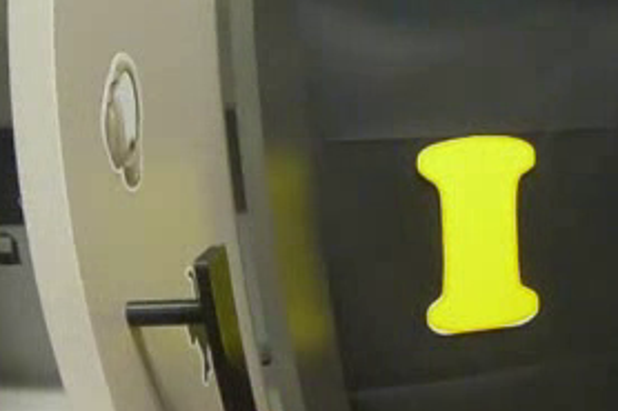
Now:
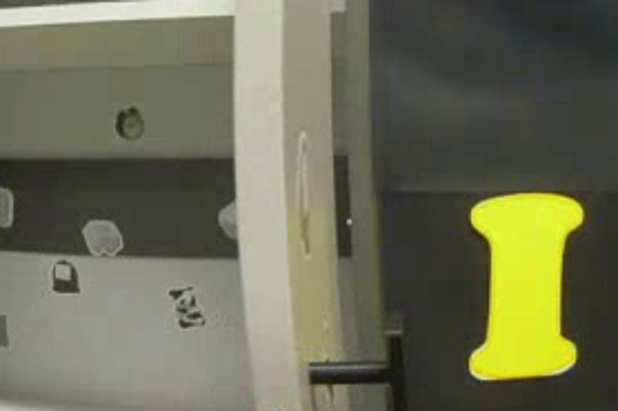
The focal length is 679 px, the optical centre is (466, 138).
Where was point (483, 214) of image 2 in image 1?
[431, 160]
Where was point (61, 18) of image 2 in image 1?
out of view
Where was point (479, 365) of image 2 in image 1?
[436, 319]
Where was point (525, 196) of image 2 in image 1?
[474, 139]
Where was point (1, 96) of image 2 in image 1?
out of view
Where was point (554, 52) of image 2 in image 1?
out of view
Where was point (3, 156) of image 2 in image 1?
out of view
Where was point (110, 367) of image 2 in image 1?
hidden
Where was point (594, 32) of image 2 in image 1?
out of view
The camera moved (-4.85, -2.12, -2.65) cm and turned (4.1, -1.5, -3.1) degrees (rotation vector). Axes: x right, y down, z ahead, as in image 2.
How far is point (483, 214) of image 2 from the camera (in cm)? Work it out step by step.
Same point in image 1: (431, 160)
Lens distortion: too large to triangulate
Estimated depth ≈ 82.8 cm
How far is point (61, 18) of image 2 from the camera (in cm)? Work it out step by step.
Same point in image 1: out of view, so can't triangulate
Estimated depth ≈ 35.9 cm
